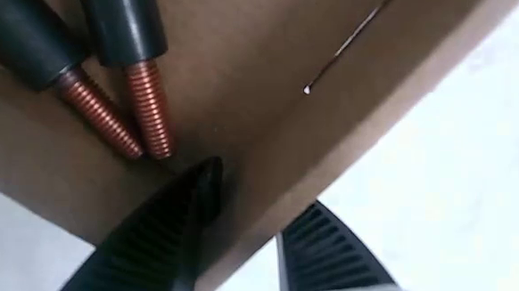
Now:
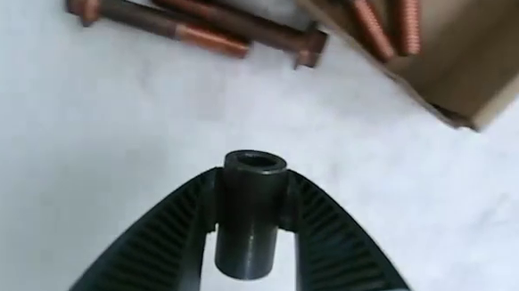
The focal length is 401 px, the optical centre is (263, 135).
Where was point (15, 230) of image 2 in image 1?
out of view
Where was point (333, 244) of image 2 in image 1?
on the gripper
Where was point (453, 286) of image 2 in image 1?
out of view
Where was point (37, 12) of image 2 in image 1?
out of view
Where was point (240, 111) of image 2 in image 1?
[20, 223]
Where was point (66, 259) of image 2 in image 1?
out of view
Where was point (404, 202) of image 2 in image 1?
out of view
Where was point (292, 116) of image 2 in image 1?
hidden
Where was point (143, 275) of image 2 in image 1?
on the gripper
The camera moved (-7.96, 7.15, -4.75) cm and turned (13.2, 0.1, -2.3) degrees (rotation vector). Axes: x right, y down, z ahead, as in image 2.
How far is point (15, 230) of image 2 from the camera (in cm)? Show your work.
In image 1: out of view, so can't triangulate
Depth by eye ≈ 18.5 cm
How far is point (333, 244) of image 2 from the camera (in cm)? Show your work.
In image 1: it moves with the camera, so can't triangulate
Depth by eye ≈ 9.9 cm
